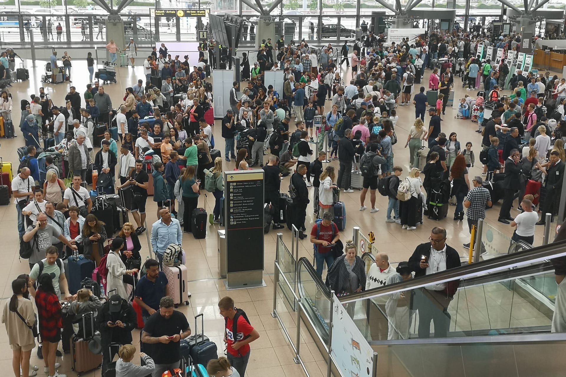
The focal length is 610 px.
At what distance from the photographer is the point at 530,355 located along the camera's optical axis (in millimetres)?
3830

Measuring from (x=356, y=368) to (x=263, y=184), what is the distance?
4.13 m

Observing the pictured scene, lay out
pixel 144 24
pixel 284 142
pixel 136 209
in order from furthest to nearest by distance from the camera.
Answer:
pixel 144 24 > pixel 284 142 > pixel 136 209

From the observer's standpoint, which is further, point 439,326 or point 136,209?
point 136,209

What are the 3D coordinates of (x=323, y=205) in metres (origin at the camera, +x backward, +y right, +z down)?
(-10.91, 0.73, 0.31)

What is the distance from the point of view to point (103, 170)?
11.6 meters

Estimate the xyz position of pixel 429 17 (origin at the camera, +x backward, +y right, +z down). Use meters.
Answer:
(-45.34, 10.99, -12.82)

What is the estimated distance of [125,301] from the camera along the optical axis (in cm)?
678

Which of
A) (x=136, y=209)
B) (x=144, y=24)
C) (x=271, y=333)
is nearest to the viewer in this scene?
(x=271, y=333)

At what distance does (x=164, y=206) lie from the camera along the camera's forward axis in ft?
37.8

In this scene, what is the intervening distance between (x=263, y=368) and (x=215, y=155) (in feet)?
24.8

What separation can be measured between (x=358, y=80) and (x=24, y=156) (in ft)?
39.1

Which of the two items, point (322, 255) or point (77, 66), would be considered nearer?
point (322, 255)

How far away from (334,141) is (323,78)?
29.1ft

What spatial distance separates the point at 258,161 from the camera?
50.3ft

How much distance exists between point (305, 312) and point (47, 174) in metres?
5.29

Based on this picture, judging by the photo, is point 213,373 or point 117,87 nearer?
point 213,373

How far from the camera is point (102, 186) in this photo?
460 inches

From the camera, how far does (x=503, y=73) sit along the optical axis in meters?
27.4

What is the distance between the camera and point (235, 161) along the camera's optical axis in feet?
52.5

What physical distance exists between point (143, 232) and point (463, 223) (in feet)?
20.3

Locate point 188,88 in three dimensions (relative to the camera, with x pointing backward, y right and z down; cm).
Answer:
(-2106, -330, -348)

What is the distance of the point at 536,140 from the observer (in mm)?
13469
